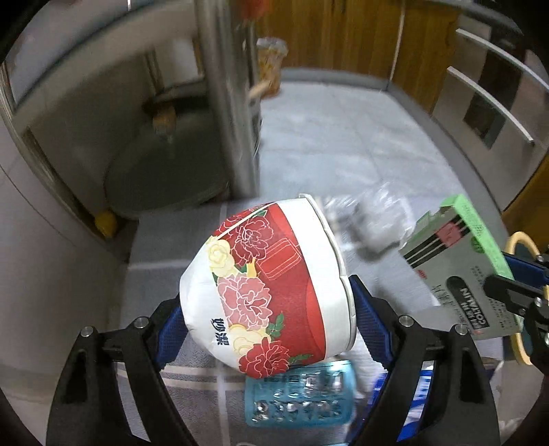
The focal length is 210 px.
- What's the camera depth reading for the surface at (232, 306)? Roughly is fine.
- The depth of the surface at (232, 306) is 9 cm.
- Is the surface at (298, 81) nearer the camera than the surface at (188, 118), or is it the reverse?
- Looking at the surface at (298, 81) and the surface at (188, 118), what sits nearer the lens is the surface at (188, 118).
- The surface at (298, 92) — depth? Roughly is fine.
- The distance from the camera to the surface at (298, 92) is 99 cm.
